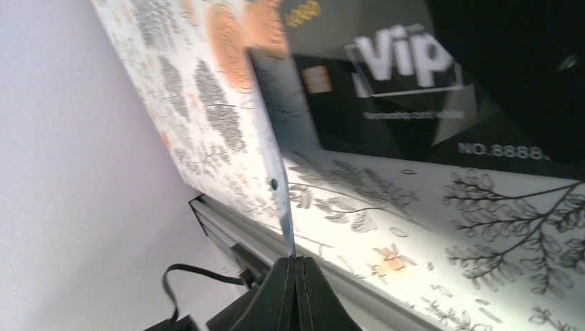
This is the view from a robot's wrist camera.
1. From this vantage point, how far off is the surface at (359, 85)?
Seen from the camera, the surface at (359, 85) lies at a depth of 8.6cm.
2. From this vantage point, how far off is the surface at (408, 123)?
Seen from the camera, the surface at (408, 123) lies at a depth of 7.8cm.
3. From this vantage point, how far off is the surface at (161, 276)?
Seen from the camera, the surface at (161, 276) lies at a depth of 50.0cm.
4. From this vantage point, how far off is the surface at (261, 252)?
Seen from the camera, the surface at (261, 252) lies at a depth of 27.6cm.
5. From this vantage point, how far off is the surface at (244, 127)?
Seen from the camera, the surface at (244, 127) lies at a depth of 17.1cm.
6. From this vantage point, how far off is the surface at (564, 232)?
Seen from the camera, the surface at (564, 232) lies at a depth of 6.0cm.
